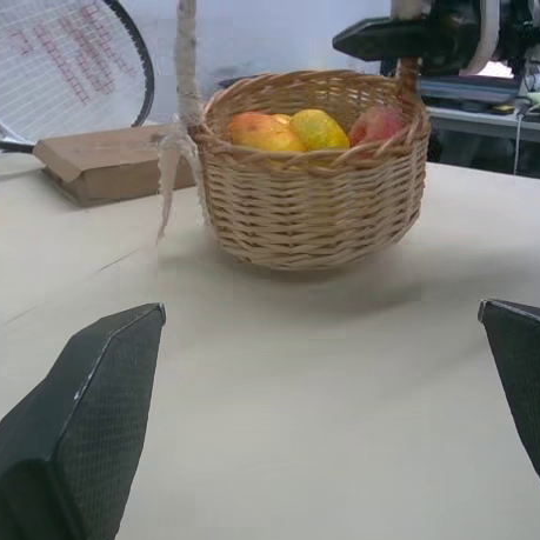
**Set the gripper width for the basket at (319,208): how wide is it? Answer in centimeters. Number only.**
17.4

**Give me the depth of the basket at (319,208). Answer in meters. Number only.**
0.324

